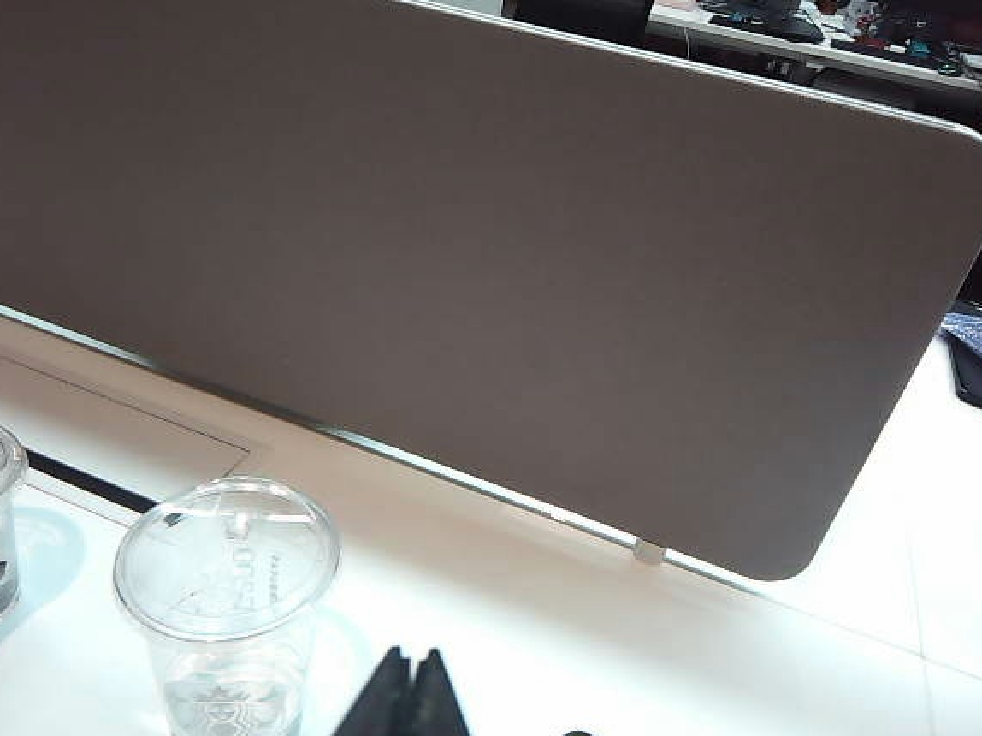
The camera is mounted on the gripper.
Question: left or right of the gripper, the taller siren-logo cup at pixel (226,629)?
A. left
B. right
Answer: A

Question: Tool tip moves 7 centimeters along its heading. Still short of the taller siren-logo cup at pixel (226,629) afterwards?
A. No
B. Yes
Answer: B

